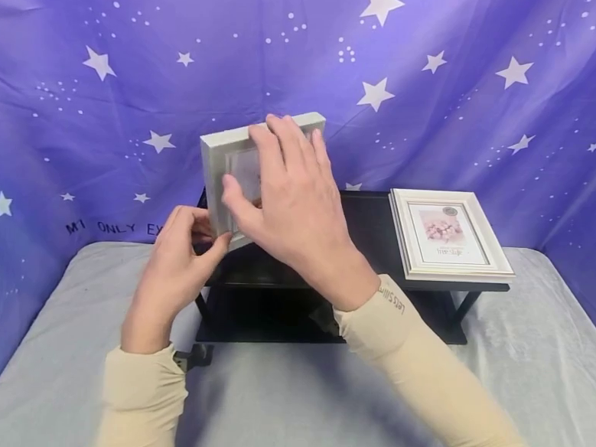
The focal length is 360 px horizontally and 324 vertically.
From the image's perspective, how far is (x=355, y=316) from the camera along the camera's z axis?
0.324m

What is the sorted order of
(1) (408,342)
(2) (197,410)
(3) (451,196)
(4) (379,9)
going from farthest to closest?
(3) (451,196) > (2) (197,410) > (4) (379,9) > (1) (408,342)

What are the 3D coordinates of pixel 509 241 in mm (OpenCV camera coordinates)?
(478, 46, 769)

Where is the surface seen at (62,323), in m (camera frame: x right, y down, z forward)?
(-0.394, 0.187, 0.638)

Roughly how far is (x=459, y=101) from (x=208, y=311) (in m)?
0.589

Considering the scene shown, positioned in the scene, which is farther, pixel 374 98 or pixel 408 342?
pixel 374 98

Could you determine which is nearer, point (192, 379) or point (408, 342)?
point (408, 342)

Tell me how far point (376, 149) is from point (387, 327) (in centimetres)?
35.0

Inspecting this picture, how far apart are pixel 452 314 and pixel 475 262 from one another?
0.196 m

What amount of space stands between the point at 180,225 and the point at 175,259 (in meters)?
0.044

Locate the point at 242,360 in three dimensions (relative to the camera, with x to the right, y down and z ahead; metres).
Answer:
(-0.089, 0.247, 0.592)

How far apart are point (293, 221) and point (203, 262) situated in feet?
0.499

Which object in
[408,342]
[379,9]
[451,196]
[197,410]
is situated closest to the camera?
[408,342]

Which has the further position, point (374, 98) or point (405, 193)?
point (405, 193)

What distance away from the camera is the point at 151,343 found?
1.251ft

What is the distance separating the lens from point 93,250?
2.551 feet

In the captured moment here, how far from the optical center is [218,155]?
36.0cm

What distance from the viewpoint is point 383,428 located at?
0.508m

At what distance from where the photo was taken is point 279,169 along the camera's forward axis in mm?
327

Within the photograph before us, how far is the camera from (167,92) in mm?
526

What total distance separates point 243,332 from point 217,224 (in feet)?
0.954

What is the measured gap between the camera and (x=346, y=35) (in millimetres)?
477

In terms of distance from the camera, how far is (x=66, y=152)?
630 mm
